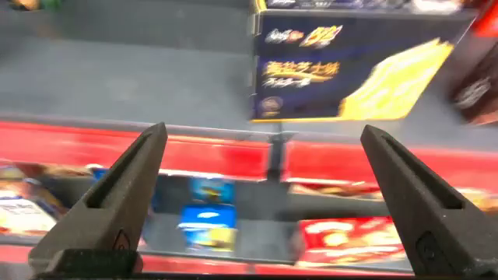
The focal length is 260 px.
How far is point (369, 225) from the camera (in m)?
0.473
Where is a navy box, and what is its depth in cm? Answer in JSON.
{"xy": [350, 58], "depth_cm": 19.5}
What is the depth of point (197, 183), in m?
0.549
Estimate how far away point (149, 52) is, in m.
0.318
